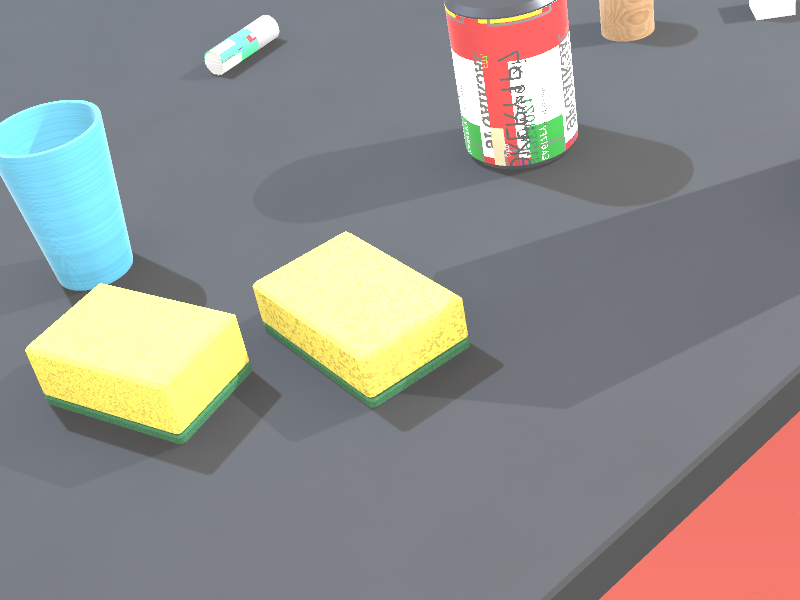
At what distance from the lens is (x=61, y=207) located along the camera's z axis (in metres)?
0.707

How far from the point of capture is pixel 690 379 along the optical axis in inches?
23.38

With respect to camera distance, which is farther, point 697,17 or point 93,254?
point 697,17

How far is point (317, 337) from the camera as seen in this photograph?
625 millimetres

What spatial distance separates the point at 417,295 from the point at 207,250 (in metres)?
0.187

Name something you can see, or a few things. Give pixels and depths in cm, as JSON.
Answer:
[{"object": "cup", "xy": [67, 190], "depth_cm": 70.1}]

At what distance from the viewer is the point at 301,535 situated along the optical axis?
0.552 m

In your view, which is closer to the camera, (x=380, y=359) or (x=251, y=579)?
(x=251, y=579)

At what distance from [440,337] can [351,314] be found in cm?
4.7

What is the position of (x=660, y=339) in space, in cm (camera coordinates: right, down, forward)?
(13.3, 2.0, 62.2)

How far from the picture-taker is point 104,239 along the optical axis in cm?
73.2

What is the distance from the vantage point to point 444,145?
0.821 m

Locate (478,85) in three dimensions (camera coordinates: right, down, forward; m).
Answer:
(0.048, -0.132, 0.750)

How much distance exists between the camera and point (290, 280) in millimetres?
661

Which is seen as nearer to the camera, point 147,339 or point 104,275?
point 147,339

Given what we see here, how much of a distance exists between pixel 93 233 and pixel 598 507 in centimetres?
35.4

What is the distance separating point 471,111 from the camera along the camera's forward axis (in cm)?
76.8

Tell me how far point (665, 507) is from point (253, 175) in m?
0.402
